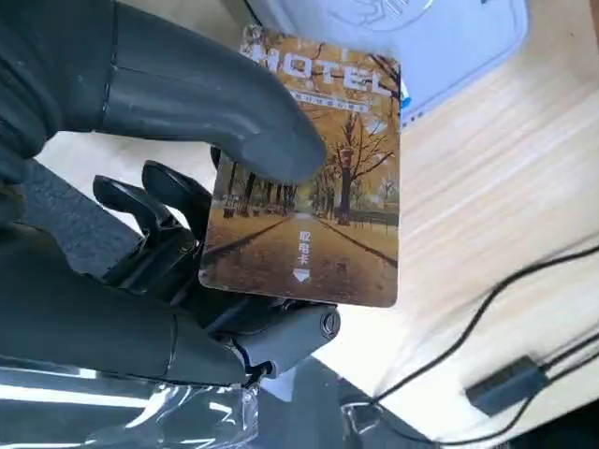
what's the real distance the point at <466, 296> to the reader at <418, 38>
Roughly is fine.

26 centimeters.

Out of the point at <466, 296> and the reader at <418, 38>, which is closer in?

The reader at <418, 38>.

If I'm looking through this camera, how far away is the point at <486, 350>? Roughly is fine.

43 centimeters.

